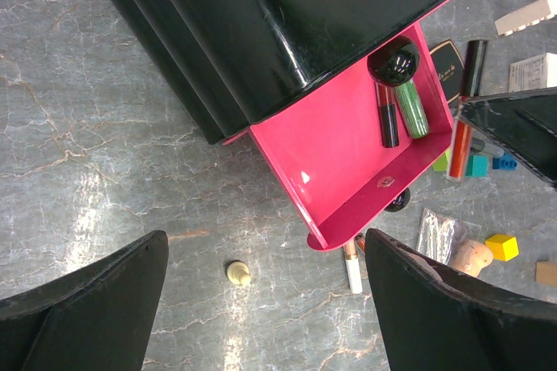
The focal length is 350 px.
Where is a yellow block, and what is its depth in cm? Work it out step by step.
Pixel: (502, 243)
Endpoints: (496, 234), (511, 258)
Size in pixels = √((511 − 496)² + (258 − 234)²) = 28 px
True size ≈ 3.4 cm
Distance from the camera = focal length × true size ÷ size in pixels = 350 × 3.4 ÷ 28 = 42.5 cm
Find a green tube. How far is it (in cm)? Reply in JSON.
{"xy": [412, 121], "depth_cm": 31.5}
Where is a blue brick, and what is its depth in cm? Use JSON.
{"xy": [504, 163], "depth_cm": 45.1}
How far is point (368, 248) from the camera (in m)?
0.143
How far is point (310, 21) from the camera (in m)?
0.156
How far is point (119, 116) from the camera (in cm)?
29.8
